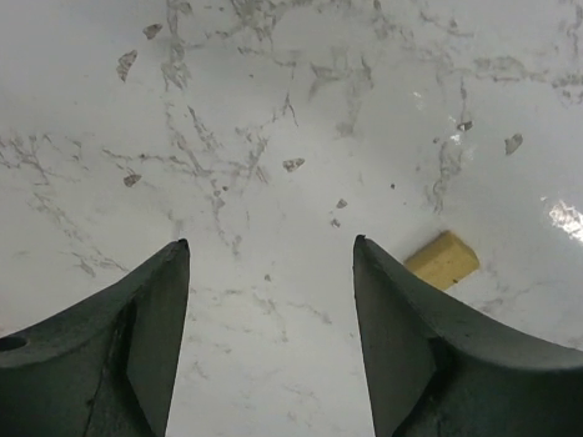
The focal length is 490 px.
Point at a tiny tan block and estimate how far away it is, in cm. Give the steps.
Pixel: (445, 260)
Endpoints: (428, 244), (456, 281)
Size in the image = sqrt((456 - 428)^2 + (281 - 244)^2) = 46 px
Real size: about 2.4 cm
Distance = focal length * real size / size in the image = 490 * 2.4 / 46 = 25.6 cm
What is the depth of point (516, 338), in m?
0.075
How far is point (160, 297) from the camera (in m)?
0.109
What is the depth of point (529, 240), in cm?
25.5
